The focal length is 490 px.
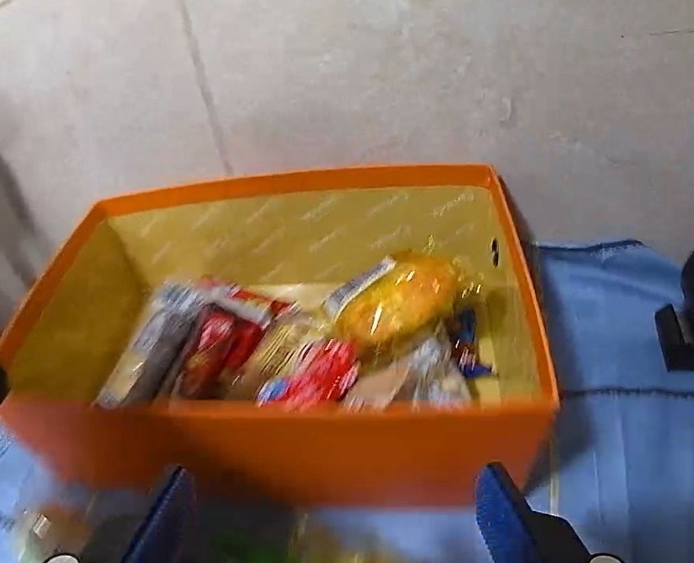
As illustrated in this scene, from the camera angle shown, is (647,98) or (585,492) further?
(647,98)

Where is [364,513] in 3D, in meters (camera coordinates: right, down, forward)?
(0.011, 0.140, 0.272)

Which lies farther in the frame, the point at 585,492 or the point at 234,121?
the point at 234,121

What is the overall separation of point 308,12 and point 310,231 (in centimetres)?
17.8

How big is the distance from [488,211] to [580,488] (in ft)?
0.687

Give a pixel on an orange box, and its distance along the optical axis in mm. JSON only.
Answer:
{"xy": [335, 447], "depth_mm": 219}

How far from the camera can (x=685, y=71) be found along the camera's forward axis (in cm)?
26.3

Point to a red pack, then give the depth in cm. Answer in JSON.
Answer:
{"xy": [319, 380], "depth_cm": 27.3}

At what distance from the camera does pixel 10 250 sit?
54.8 centimetres

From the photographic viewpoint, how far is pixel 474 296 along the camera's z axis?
0.386 meters

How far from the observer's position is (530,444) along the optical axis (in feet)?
0.686

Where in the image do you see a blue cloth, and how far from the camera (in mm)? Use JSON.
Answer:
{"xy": [650, 423], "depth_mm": 286}

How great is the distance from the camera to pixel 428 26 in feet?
0.985

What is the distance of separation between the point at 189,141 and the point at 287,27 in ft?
0.453

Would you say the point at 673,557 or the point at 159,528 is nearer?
the point at 159,528

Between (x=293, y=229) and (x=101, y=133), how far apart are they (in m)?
0.214

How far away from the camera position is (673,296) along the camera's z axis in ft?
1.172

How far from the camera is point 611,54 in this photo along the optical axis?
277mm

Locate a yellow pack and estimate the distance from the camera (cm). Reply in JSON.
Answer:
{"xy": [406, 297], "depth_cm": 30.1}

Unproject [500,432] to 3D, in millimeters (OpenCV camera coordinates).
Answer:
(69, 66, 201)

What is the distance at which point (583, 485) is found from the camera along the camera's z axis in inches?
10.31
